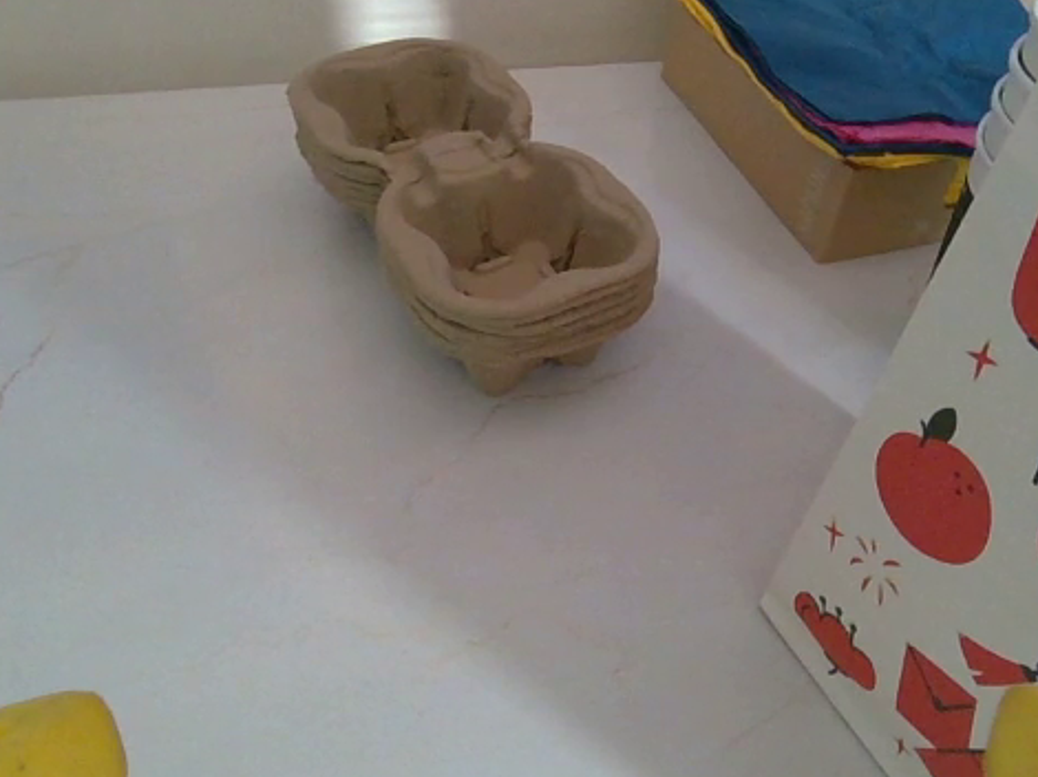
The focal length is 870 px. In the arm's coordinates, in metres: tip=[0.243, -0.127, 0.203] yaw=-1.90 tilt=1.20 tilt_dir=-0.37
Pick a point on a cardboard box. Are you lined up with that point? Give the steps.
Cardboard box: pixel (849, 213)
Going straight down, the gripper lands: below the picture
Gap right in the picture ≈ 0.165 m
Gap up in the picture ≈ 0.329 m
Picture right, in the arm's axes = (cos(yaw), sin(yaw)) = (cos(-1.90), sin(-1.90)) = (-0.323, -0.946)
Picture up, in the arm's axes = (-sin(yaw), cos(yaw)) = (0.946, -0.323)
Move = gap right × picture right + gap up × picture up = 0.165 × (-0.323, -0.946) + 0.329 × (0.946, -0.323) = (0.258, -0.262) m
Goal = tip + move = (0.243, -0.127) + (0.258, -0.262) = (0.501, -0.389) m
Distance to move = √(0.258² + (-0.262)²) = 0.368 m
Lined up (within 0.02 m)? 0.368 ≥ 0.02, so no
